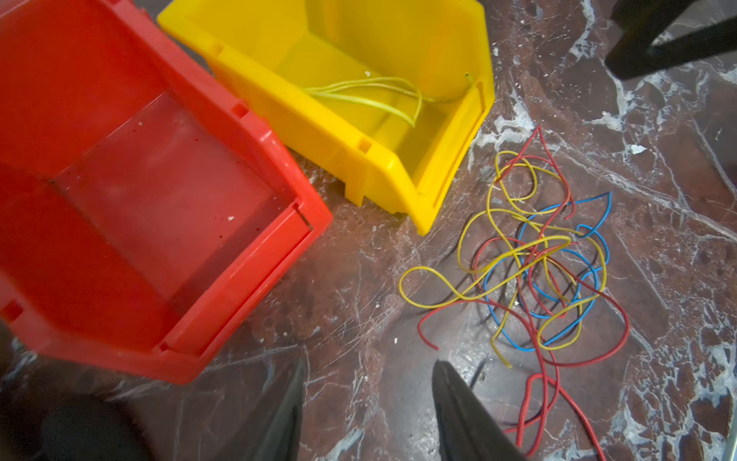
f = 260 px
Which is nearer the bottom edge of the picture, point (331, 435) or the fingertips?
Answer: Point (331, 435) is closer to the bottom edge than the fingertips.
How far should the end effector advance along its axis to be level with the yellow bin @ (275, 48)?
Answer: About 18.6 centimeters along the axis.
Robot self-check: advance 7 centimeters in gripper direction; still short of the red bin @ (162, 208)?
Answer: yep
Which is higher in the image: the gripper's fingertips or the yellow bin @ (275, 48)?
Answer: The yellow bin @ (275, 48) is higher in the image.
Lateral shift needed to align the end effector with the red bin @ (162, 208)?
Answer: Approximately 14.7 centimeters to the left.
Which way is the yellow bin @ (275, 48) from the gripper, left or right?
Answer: Looks like left.
